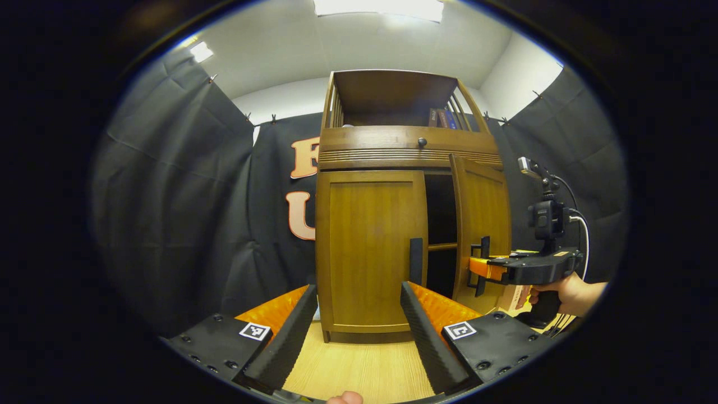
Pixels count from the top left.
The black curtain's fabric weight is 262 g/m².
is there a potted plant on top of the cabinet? No, no plant there.
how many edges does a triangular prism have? 9 edges
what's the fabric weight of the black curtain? The black curtain's fabric weight is 262 g/m².
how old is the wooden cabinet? I can't tell the cabinet's age from a photo.
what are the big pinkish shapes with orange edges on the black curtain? They're large cut-out letters.
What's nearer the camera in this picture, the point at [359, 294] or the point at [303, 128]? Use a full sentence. Of the point at [303, 128] and the point at [359, 294], the one nearer the lens is the point at [359, 294].
